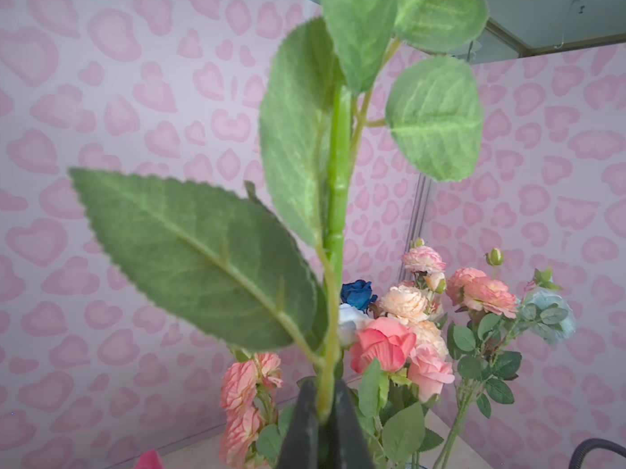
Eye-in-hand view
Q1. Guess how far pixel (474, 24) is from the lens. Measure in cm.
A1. Somewhere near 7.8cm.

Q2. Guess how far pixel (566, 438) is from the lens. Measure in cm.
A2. Somewhere near 66.7cm.

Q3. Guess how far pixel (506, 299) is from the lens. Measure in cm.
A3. Somewhere near 43.4cm.

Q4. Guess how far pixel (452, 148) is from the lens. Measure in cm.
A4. Somewhere near 8.4cm.

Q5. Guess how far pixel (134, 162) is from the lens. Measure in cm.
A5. Somewhere near 54.7cm.

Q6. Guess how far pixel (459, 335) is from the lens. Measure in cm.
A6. Somewhere near 44.4cm.

